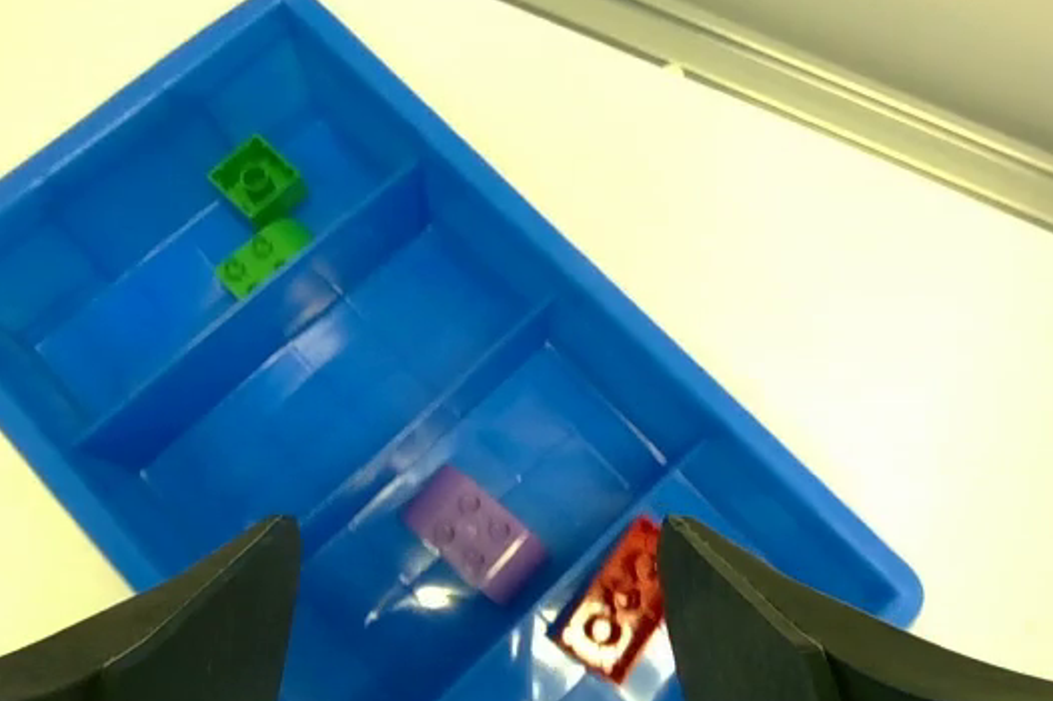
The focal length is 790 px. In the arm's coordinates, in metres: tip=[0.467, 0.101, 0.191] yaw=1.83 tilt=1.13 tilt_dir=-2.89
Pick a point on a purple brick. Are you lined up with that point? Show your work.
Purple brick: at (487, 545)
Where the gripper would land if lowered straight down: (479, 597)
Error right in the picture ≈ 0.003 m
Error up in the picture ≈ 0.019 m
Picture right, in the arm's axes = (cos(yaw), sin(yaw)) = (cos(1.83), sin(1.83)) = (-0.256, 0.967)
Picture up, in the arm's axes = (-sin(yaw), cos(yaw)) = (-0.967, -0.256)
Move = error right · picture right + error up · picture up = 0.003 · (-0.256, 0.967) + 0.019 · (-0.967, -0.256) = (-0.019, -0.002) m
Target = tip + move = (0.467, 0.101) + (-0.019, -0.002) = (0.448, 0.099) m
Length of the move = √((-0.019)² + (-0.002)²) = 0.019 m
Lined up (within 0.02 m)? 0.019 < 0.02, so yes
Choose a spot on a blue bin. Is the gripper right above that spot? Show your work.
Blue bin: at (439, 331)
Where the gripper would land if lowered straight down: (479, 597)
Error right in the picture ≈ -0.018 m
Error up in the picture ≈ 0.121 m
Picture right, in the arm's axes = (cos(yaw), sin(yaw)) = (cos(1.83), sin(1.83)) = (-0.256, 0.967)
Picture up, in the arm's axes = (-sin(yaw), cos(yaw)) = (-0.967, -0.256)
Move = error right · picture right + error up · picture up = -0.018 · (-0.256, 0.967) + 0.121 · (-0.967, -0.256) = (-0.112, -0.048) m
Target = tip + move = (0.467, 0.101) + (-0.112, -0.048) = (0.355, 0.053) m
Length of the move = √((-0.112)² + (-0.048)²) = 0.122 m
Lined up (within 0.02 m)? 0.122 ≥ 0.02, so no
